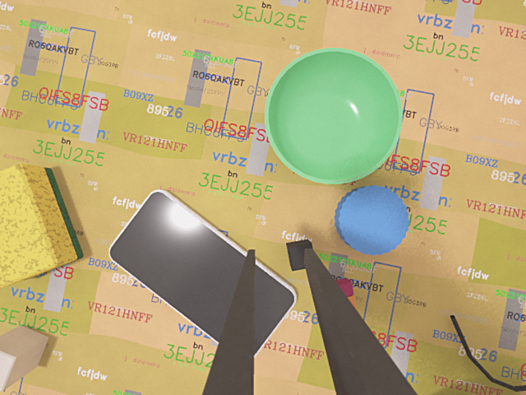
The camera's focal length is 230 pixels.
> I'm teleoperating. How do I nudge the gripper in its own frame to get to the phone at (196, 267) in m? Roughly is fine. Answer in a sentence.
Relative to the gripper's fingertips, the phone at (196, 267) is positioned 0.07 m to the left, 0.06 m down and 0.06 m forward.
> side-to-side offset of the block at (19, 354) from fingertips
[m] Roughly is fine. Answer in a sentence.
The left/right gap between the gripper fingers and the block at (19, 354) measures 0.21 m to the left.
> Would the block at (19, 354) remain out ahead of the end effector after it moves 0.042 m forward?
Nope
